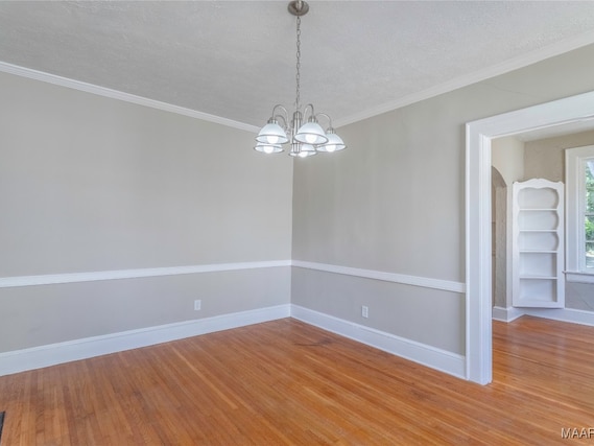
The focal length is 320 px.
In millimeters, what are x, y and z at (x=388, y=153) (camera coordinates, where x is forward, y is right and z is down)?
(3501, 1011, -769)

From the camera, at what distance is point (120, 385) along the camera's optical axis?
8.62 ft

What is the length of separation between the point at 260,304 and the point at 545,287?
13.9 ft

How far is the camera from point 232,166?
417cm

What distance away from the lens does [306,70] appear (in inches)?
109

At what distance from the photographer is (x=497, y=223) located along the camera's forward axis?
4.85 m

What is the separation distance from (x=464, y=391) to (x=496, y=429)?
50 cm

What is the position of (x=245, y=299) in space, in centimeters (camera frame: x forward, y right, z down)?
(429, -69, 103)

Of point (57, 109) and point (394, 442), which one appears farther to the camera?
point (57, 109)

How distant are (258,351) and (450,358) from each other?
6.20ft

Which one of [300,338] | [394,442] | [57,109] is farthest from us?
[300,338]

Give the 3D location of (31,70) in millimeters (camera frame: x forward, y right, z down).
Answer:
(2830, -2382, -1368)

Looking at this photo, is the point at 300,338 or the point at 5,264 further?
the point at 300,338

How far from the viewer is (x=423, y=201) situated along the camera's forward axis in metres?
3.19

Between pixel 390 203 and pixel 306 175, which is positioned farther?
pixel 306 175

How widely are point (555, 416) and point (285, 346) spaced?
2.35 meters

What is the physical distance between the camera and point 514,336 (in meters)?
3.95

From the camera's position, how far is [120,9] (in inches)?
79.8

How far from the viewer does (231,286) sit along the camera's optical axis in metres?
4.16

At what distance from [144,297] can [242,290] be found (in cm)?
123

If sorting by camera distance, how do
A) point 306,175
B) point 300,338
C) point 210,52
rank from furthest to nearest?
point 306,175
point 300,338
point 210,52

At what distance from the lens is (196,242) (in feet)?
12.7

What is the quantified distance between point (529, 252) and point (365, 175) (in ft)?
10.0
